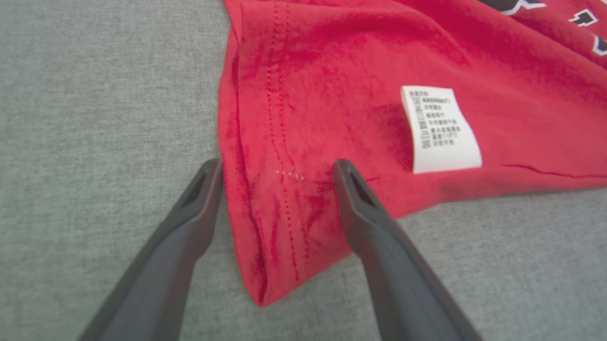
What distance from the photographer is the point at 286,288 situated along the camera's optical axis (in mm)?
97

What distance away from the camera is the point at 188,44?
13.2 centimetres

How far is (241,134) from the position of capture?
4.42 inches

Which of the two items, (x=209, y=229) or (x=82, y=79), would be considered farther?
(x=82, y=79)

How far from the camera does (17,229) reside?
0.087 m

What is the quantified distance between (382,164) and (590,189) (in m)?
0.117

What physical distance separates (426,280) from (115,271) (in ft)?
0.295

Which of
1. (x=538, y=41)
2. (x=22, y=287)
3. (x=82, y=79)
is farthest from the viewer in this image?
(x=538, y=41)

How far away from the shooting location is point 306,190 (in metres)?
0.109

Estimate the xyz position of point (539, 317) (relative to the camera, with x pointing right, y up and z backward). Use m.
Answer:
(0.094, -0.058, -0.120)

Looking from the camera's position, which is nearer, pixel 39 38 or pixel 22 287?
pixel 22 287

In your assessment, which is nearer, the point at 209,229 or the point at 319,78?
the point at 209,229

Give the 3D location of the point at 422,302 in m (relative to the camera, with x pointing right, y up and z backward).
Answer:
(0.024, -0.027, -0.063)

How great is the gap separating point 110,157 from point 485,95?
0.166 metres

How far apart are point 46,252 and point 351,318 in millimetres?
102

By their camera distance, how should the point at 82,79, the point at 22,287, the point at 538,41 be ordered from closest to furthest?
1. the point at 22,287
2. the point at 82,79
3. the point at 538,41

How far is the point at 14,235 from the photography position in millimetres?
87

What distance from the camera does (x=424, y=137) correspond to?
0.333 ft

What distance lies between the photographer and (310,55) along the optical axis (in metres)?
0.128

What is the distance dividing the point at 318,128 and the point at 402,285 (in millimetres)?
71

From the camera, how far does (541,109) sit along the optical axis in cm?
14.3

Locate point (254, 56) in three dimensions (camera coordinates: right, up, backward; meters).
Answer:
(-0.021, 0.049, -0.120)

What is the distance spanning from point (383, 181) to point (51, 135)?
5.02 inches
